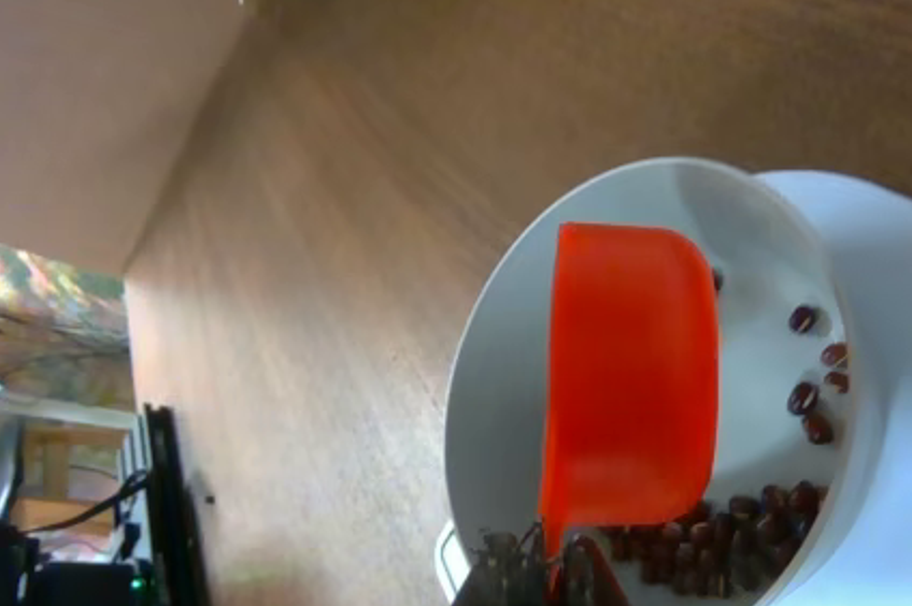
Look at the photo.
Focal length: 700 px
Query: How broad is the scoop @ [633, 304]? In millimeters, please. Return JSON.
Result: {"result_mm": 23}
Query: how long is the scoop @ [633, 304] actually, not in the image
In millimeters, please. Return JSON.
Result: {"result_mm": 44}
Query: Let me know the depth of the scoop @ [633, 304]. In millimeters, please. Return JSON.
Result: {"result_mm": 98}
